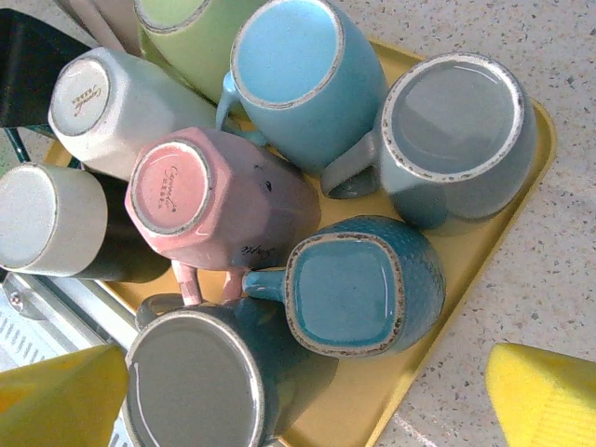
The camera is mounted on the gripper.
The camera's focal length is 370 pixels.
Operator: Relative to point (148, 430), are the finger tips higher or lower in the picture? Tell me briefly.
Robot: The finger tips are higher in the picture.
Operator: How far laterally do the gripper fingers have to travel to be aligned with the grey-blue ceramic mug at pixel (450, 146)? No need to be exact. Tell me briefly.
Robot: 6 cm to the right, approximately.
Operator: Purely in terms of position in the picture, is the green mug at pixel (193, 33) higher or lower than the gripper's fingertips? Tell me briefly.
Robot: In the picture, the green mug at pixel (193, 33) appears higher than the gripper's fingertips.
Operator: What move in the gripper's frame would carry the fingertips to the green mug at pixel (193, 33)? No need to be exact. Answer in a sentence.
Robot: Move 6 cm to the left, 8 cm up and 15 cm forward.
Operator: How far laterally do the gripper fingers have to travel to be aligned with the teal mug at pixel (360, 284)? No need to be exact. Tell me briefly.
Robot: 2 cm to the right, approximately.
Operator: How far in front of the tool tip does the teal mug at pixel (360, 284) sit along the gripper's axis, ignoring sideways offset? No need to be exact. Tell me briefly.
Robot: 5 cm from the fingertips.
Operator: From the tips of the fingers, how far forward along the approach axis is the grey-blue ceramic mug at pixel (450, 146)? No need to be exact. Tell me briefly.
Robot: It's 7 cm.
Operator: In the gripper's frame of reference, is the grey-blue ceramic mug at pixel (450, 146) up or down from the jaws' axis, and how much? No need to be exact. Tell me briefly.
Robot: It's 4 cm up.
